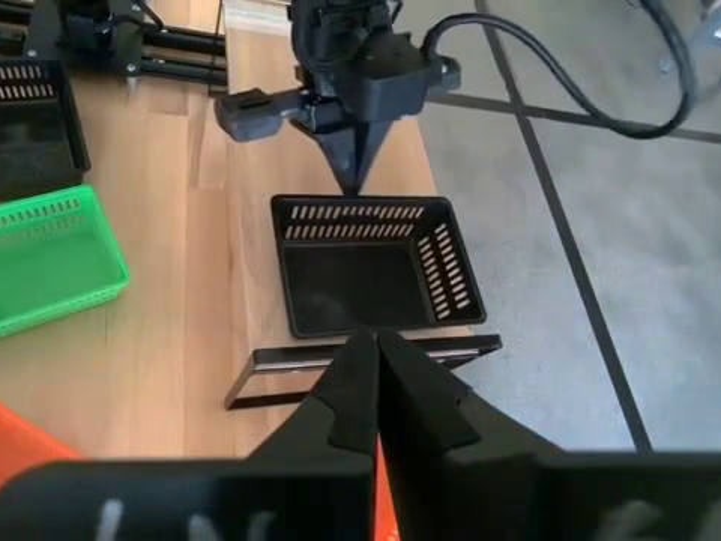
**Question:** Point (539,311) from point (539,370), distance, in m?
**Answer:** Roughly 0.216 metres in a straight line.

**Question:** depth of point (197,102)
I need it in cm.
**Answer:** It's about 62.2 centimetres away.

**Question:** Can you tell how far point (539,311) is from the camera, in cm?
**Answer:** Its depth is about 173.7 centimetres.

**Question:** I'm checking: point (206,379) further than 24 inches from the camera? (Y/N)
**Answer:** N

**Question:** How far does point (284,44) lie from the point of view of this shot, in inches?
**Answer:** Point (284,44) sits about 20.0 inches away.

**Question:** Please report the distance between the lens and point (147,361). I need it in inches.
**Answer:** Looks like 18.5 inches.

